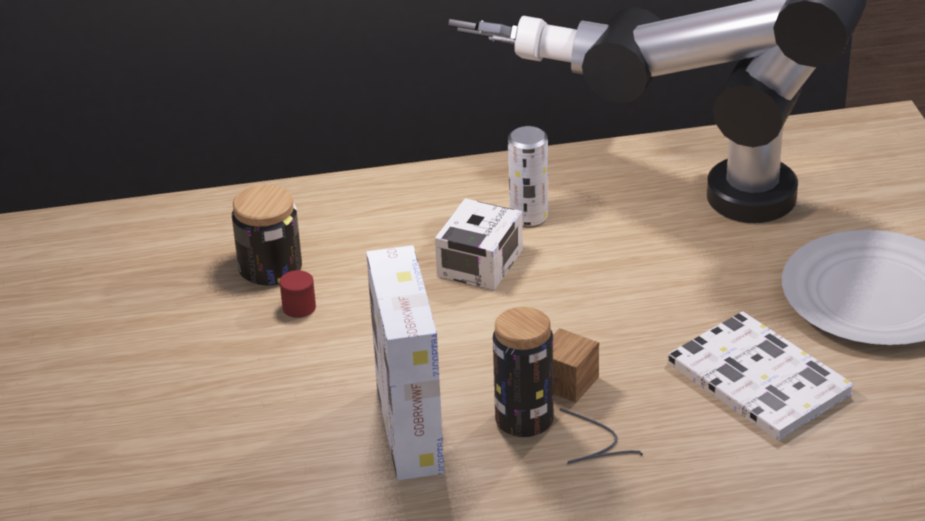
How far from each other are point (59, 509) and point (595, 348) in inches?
26.07

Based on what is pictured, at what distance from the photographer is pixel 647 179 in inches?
106.53

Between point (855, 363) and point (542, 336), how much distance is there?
1.417ft

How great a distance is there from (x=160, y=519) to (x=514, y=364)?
1.451 ft

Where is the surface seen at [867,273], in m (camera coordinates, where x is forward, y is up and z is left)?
(2.506, -0.017, -0.530)

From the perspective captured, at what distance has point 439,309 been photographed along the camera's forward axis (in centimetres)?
248.2

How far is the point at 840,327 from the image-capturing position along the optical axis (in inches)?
94.65

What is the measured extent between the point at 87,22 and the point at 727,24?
0.975 m

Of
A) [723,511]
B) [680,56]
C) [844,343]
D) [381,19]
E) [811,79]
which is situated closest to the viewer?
[723,511]

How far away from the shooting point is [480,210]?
254.5 centimetres

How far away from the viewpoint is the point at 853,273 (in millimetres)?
2506

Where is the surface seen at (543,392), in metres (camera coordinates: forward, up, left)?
(2.239, -0.154, -0.095)

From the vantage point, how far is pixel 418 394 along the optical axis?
2.152 meters

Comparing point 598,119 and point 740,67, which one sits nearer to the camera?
point 740,67

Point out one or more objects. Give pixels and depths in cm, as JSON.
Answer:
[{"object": "plate", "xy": [861, 286], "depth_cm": 248.4}, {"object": "box", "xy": [479, 244], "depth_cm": 248.5}]

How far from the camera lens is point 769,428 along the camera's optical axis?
2.261 meters

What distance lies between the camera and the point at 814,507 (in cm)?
216.6

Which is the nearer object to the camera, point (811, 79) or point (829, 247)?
point (829, 247)
